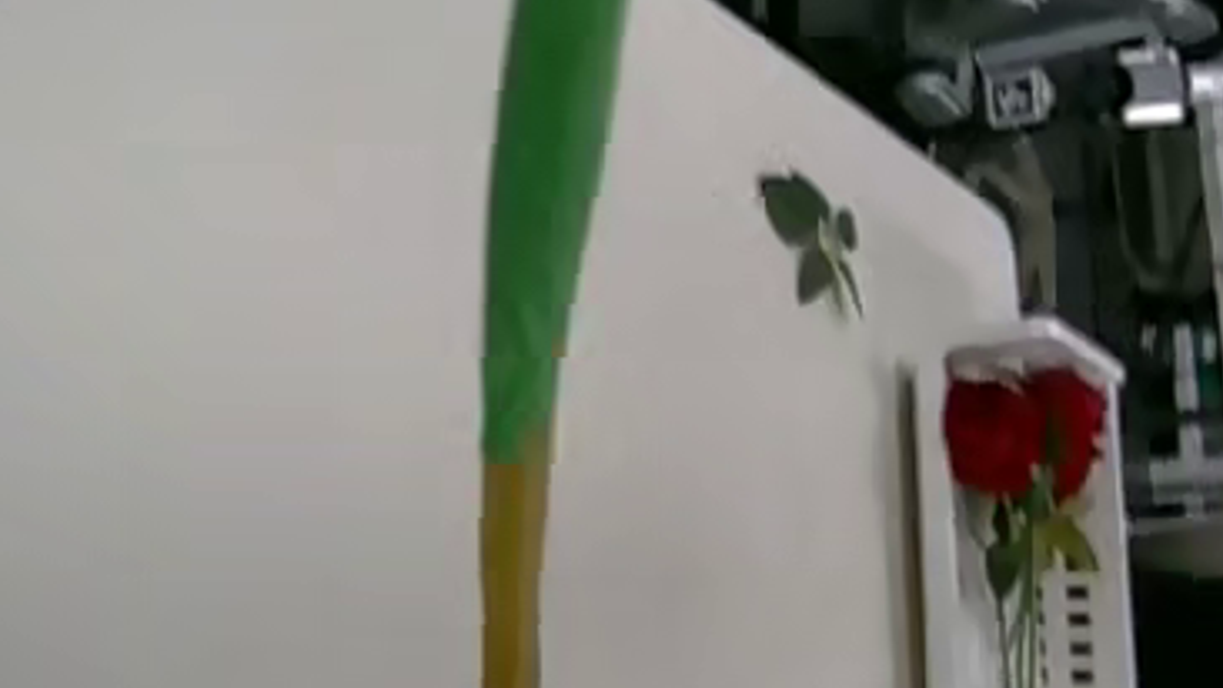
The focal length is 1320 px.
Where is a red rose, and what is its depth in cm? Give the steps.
Location: (990, 435)
Edges: (992, 382), (992, 495)
Size in pixels = 495 − 382 = 113 px
True size ≈ 8.9 cm
Depth = focal length × true size ÷ size in pixels = 1320 × 8.9 ÷ 113 = 104.0 cm
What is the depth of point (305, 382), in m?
0.53
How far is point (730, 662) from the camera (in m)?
0.79
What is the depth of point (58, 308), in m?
0.44
